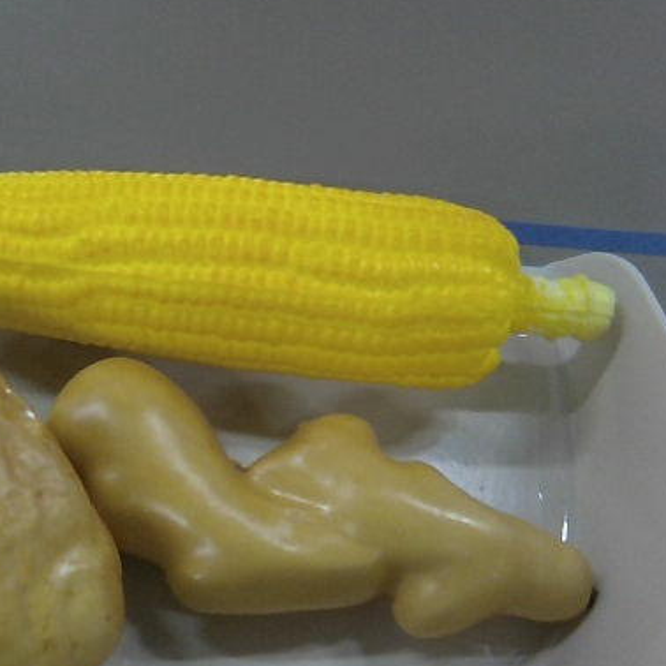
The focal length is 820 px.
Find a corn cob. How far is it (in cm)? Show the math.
Position in the image: (238, 272)
Endpoints: (204, 362), (224, 177)
Size in pixels = sqrt((224 - 204)^2 + (362 - 177)^2) = 186 px
Real size: about 4.5 cm
Distance from the camera = focal length * real size / size in pixels = 820 * 4.5 / 186 = 19.8 cm
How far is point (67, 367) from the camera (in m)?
0.224
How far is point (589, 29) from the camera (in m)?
0.346
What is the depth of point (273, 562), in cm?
17.4
